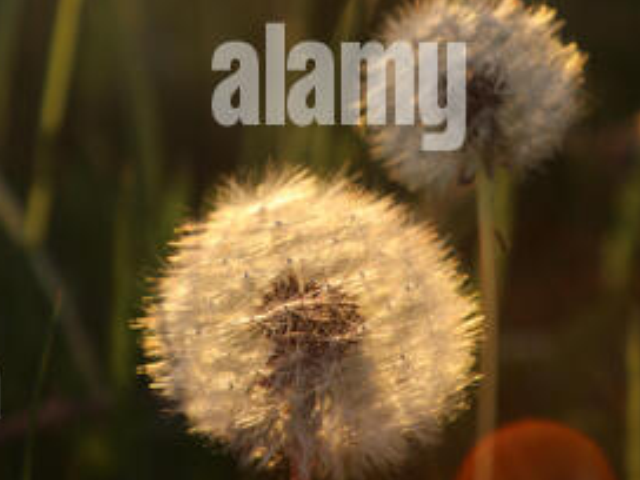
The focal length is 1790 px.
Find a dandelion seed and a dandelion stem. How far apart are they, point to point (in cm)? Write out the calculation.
Dandelion seed: pixel (311, 328), depth ≈ 27.4 cm
Dandelion stem: pixel (485, 394), depth ≈ 31.2 cm
Offset in the image plane ≈ 3.4 cm
Depth offset = 31.2 - 27.4 = 3.8 cm
Straight-line distance = √(offset in the image plane² + depth offset²) = √(3.4² + 3.8²) = 5.1 cm
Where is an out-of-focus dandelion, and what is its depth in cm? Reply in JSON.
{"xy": [495, 132], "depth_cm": 29.3}
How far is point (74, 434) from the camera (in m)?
0.390
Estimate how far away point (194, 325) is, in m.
0.279
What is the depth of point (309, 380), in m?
0.272
